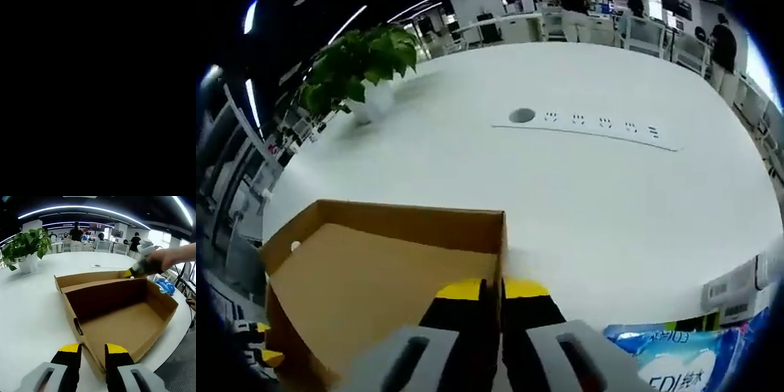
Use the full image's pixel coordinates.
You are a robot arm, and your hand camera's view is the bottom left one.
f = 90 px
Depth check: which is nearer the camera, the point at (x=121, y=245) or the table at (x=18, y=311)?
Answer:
the table at (x=18, y=311)
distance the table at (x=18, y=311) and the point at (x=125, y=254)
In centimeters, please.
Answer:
339.2 centimeters
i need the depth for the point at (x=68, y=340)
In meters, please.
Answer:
0.167 meters
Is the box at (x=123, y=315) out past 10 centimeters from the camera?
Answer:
yes
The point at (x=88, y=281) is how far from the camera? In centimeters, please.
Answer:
32.1 centimeters
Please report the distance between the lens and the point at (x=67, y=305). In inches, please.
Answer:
4.8 inches
